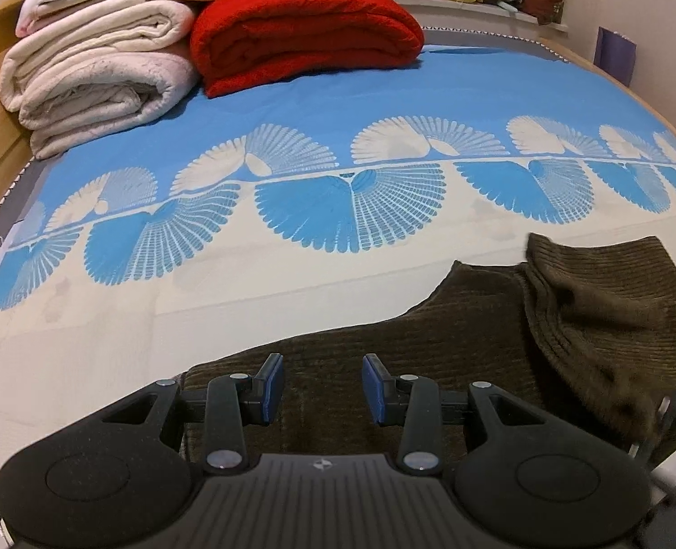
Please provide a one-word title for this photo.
Bedroom

Range to point (335, 177)? Report lengths in inches.
18.6

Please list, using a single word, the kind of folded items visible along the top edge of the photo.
Blankets

Estimate the camera's range to point (87, 182). Report lengths in inches.
21.6

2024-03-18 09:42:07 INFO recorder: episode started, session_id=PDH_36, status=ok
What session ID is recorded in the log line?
The recorded session ID is PDH_36.

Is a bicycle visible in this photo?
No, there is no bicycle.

